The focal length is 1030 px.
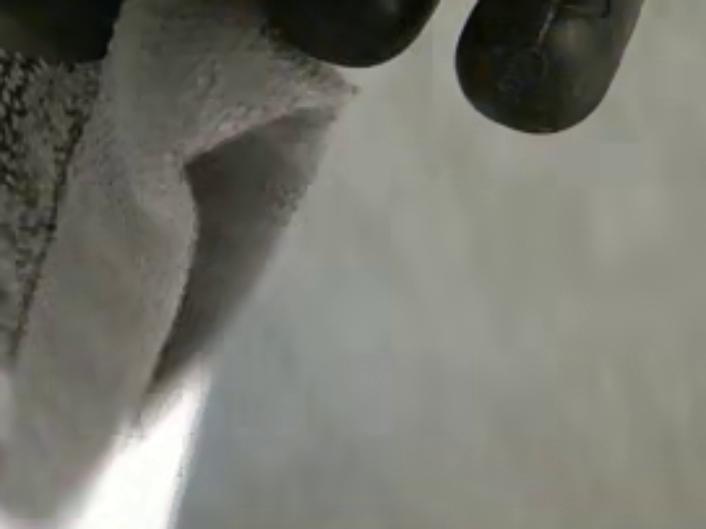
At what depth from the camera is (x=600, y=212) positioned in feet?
2.159

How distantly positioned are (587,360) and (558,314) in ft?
0.133

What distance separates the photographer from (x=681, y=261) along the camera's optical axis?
0.675 metres

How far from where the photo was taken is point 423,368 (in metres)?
0.715

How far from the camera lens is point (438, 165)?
64.6 cm

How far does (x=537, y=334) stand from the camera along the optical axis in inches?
27.59

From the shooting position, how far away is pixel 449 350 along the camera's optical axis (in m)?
0.708

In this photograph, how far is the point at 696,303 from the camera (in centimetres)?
68.8

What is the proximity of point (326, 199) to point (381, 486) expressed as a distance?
22.5cm

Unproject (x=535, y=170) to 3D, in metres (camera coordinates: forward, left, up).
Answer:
(0.645, -0.110, 0.059)

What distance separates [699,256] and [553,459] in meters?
0.176

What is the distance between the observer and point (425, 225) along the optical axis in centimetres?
66.9

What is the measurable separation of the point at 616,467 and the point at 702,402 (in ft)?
0.244

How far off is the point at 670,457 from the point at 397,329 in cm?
20.7

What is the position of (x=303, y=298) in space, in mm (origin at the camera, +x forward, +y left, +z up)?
(697, 34, -22)

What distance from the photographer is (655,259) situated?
0.674 meters

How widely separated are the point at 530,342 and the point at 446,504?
0.467ft

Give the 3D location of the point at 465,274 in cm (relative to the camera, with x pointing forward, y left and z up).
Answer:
(68.1, -7.0, -0.5)
